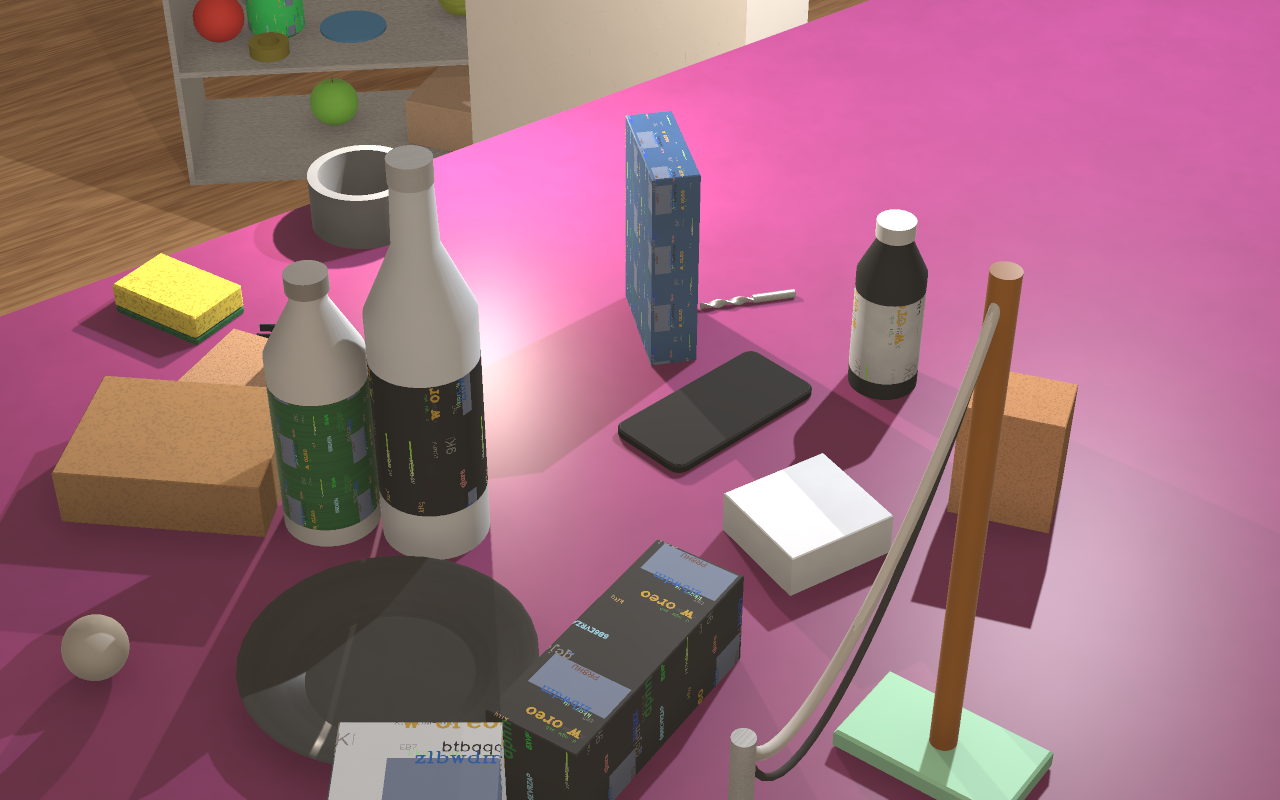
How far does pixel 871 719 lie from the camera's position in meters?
1.271

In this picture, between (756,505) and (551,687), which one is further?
(756,505)

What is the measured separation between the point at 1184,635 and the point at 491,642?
1.517 ft

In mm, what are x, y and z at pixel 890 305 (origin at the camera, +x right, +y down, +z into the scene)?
(187, -70, 1507)

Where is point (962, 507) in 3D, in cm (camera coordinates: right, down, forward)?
(18.1, 6.0, 113.7)

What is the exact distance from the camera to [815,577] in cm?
138.7

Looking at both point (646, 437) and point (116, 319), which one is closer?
point (646, 437)

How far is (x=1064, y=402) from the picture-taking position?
140.1 centimetres

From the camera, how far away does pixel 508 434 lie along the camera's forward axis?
1.525m

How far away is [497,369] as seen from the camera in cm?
159.1

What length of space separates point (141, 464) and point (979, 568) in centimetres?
60.7

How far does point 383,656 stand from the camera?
4.362ft

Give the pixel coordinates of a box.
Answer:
(662, 236)

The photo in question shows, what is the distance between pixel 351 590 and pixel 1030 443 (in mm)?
475

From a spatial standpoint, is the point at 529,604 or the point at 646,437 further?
the point at 646,437

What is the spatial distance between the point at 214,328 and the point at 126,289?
0.079 m

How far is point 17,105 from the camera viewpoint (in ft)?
10.545

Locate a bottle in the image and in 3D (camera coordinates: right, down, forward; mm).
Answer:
(425,377), at (-139, -15, 1316)

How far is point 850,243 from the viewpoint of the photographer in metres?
1.738
